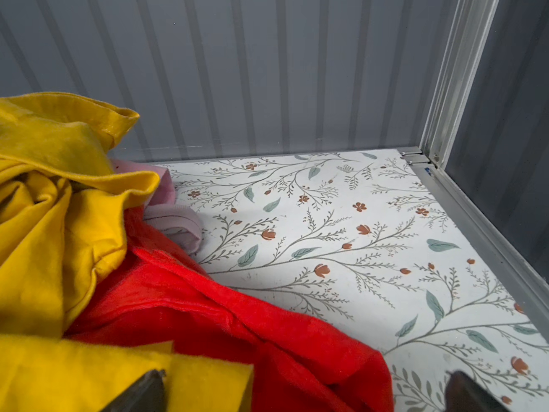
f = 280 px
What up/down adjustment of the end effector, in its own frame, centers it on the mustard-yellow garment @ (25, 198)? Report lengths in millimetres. up 31 mm
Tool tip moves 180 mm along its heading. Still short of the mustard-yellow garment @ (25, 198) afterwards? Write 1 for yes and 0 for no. 0
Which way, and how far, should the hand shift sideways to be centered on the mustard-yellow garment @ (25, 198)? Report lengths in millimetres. left 149 mm
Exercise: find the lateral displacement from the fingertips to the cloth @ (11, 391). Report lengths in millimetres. left 94 mm
